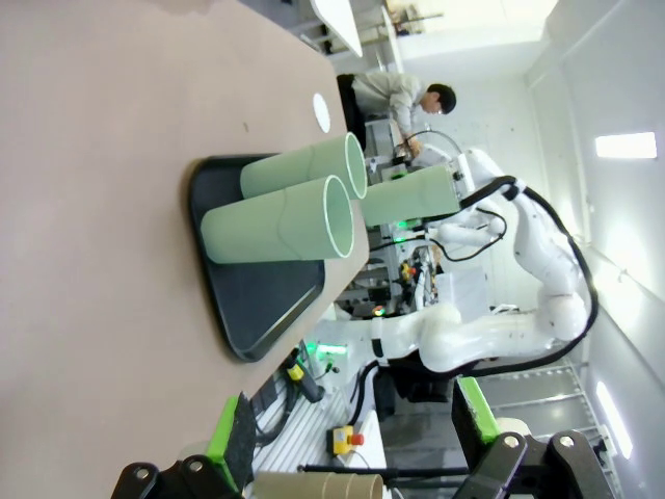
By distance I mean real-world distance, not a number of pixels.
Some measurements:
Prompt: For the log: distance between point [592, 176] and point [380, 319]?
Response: 11.6 feet

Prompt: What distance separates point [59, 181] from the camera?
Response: 0.8 feet

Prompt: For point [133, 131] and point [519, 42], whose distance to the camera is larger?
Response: point [519, 42]

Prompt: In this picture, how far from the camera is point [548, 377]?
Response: 12.3 feet

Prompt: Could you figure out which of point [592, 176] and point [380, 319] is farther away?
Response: point [592, 176]

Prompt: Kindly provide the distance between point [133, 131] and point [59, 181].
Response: 0.3 feet

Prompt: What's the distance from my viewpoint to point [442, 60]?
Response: 12.6 feet

